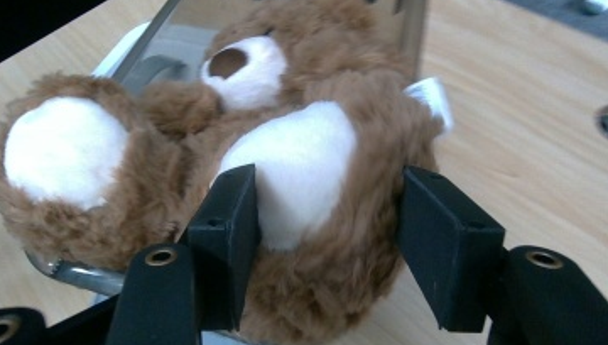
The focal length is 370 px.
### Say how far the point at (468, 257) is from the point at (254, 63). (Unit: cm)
about 17.6 centimeters

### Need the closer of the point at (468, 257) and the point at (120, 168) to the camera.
the point at (468, 257)

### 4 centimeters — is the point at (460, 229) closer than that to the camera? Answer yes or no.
no

